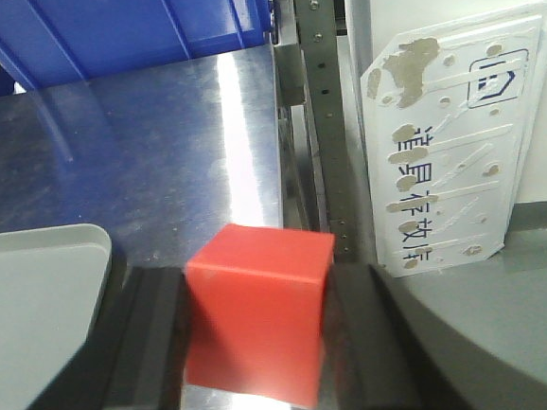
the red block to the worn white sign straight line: 33.6 inches
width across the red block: 1.2 inches
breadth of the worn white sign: 12.0 inches
